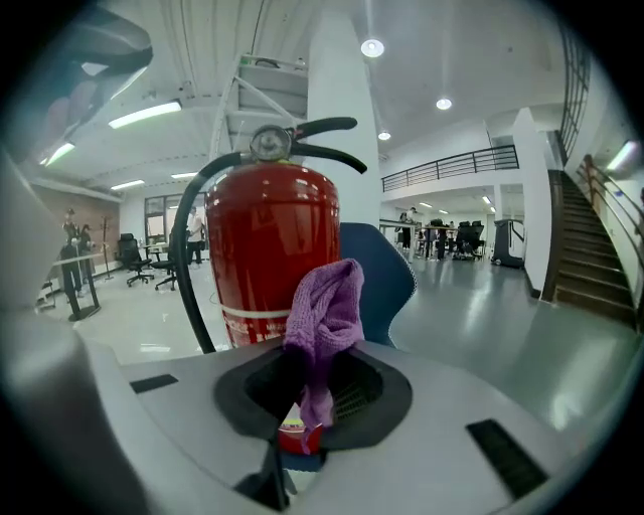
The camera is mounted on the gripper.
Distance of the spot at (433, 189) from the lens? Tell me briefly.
About 4.48 metres.
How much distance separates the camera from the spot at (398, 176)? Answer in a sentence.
The spot at (398, 176) sits about 5.52 metres away.
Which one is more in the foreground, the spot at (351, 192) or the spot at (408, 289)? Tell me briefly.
The spot at (408, 289), it seems.
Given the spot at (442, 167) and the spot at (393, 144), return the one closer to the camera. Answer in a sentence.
The spot at (442, 167) is the nearer one.
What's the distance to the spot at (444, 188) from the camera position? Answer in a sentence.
I'd say 4.14 metres.
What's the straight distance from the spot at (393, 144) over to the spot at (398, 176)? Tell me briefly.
Roughly 1.40 metres.
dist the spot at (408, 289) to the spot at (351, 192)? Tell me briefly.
Straight line: 0.40 metres.
